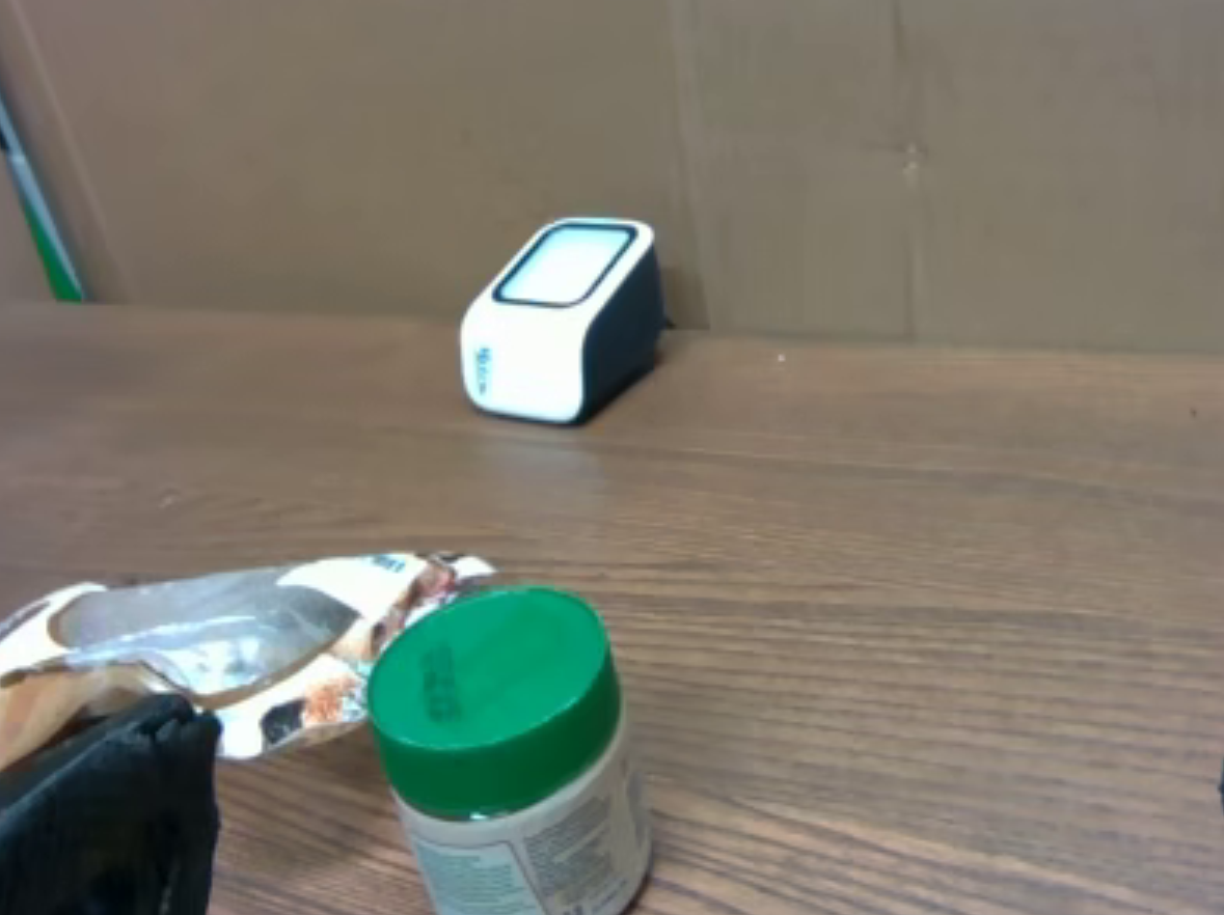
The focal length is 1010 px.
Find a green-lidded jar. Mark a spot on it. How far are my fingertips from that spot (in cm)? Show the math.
Where the fingertips would meet: at (742, 752), depth: about 9.5 cm
Green-lidded jar: at (493, 692), depth: about 26.4 cm
Forward = object depth - fingertip depth = 26.4 - 9.5 = 16.9 cm
Right of the fingertips: about -6.5 cm
Down from the fingertips: about 4.6 cm
Straight-line distance = sqrt(forward^2 + right^2 + down^2) = sqrt(16.9^2 + (-6.5)^2 + 4.6^2) = 18.7 cm
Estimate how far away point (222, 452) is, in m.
0.61
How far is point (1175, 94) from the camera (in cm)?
53.6
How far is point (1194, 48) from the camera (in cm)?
52.4
